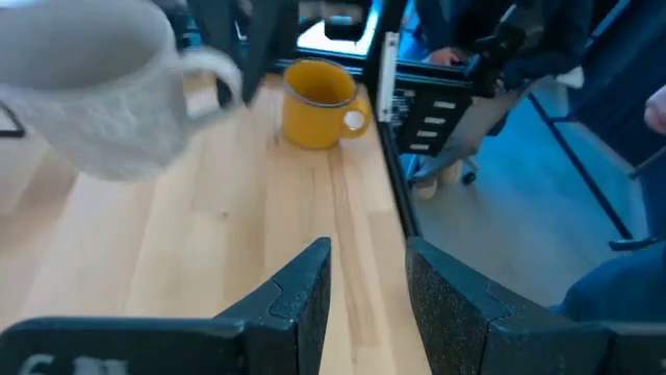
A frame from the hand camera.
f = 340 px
> Given the yellow mug at x=327, y=114 and the grey mug at x=94, y=67, return the one farther from the camera.
The yellow mug.
> Tell me the width of the yellow mug at x=327, y=114 in the real world. Roughly is fine.
Around 13 centimeters.
